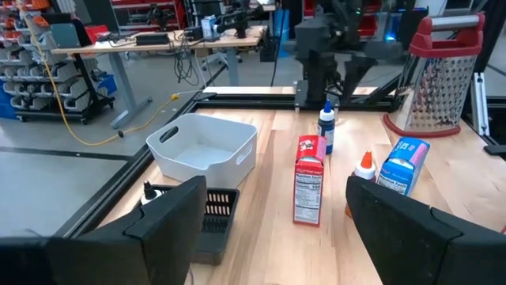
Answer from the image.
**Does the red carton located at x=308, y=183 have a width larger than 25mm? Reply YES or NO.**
YES

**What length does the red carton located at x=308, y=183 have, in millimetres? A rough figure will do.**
136mm

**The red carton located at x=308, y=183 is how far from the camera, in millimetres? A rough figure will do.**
350mm

